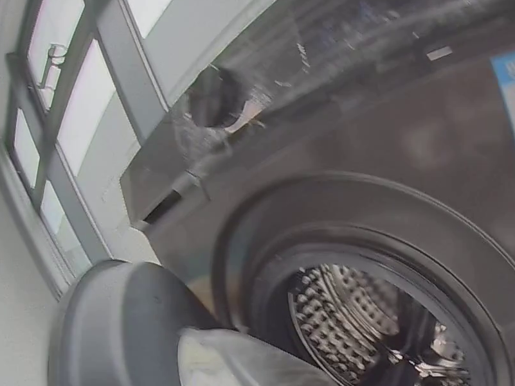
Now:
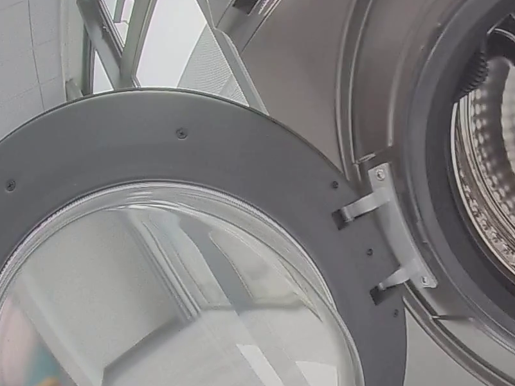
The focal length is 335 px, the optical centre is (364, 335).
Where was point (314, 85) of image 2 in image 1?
[198, 284]
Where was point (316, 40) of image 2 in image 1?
[196, 261]
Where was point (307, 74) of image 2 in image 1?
[194, 277]
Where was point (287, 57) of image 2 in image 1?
[180, 263]
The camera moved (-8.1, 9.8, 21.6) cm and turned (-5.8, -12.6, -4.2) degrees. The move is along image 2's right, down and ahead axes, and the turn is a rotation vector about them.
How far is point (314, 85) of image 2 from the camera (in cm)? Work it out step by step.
In image 1: (198, 284)
Lens distortion: too large to triangulate
Depth ≈ 26.3 cm
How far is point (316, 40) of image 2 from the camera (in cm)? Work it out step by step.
In image 1: (196, 261)
Lens distortion: too large to triangulate
Depth ≈ 22.7 cm
